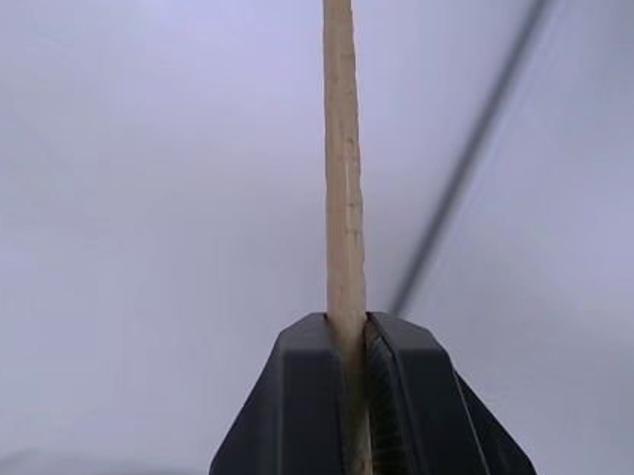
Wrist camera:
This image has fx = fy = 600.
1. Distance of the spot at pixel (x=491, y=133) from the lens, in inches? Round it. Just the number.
32
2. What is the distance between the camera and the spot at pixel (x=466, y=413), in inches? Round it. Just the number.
3
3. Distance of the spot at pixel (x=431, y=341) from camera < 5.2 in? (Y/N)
Y
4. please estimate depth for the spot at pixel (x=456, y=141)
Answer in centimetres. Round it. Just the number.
80
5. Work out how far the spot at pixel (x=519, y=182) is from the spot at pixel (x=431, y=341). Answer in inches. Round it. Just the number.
32
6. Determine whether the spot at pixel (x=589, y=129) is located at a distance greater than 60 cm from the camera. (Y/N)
Y
